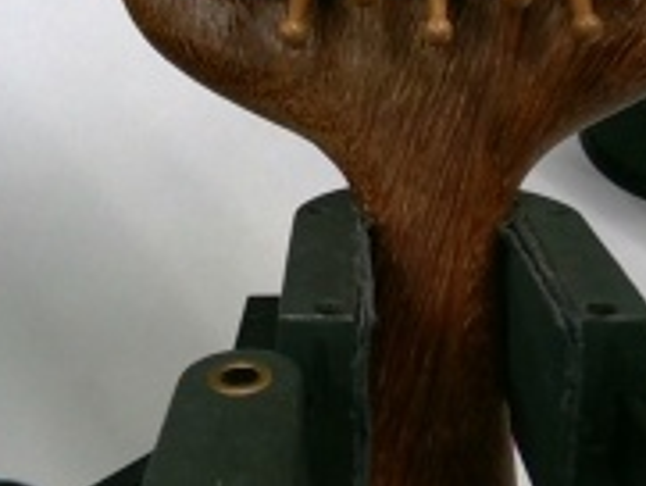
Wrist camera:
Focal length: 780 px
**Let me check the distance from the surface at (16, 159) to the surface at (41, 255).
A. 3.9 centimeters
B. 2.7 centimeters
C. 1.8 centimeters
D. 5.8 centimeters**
D

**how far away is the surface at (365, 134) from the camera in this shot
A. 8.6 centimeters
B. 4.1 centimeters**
A

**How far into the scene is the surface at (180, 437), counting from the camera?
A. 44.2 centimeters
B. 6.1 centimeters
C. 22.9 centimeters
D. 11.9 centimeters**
B

